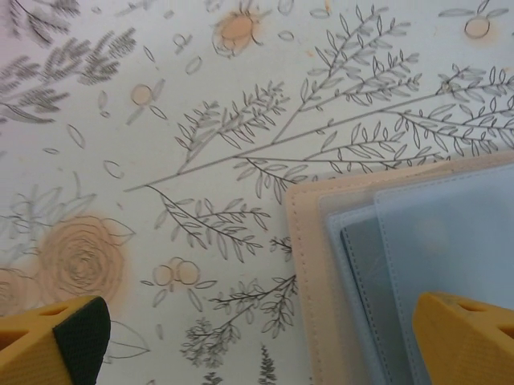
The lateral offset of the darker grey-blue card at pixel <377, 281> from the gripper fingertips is 41 millimetres to the right.
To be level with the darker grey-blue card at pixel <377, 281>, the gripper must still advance 17 millimetres.
